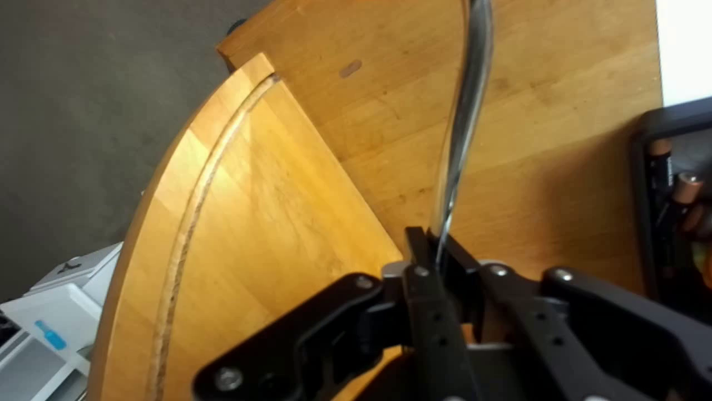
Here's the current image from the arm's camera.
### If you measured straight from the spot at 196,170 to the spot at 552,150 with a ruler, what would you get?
24.1cm

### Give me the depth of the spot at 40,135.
184.0cm

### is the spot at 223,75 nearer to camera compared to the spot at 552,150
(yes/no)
no

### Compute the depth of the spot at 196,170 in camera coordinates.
24.0cm

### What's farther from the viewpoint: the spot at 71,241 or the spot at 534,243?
the spot at 71,241

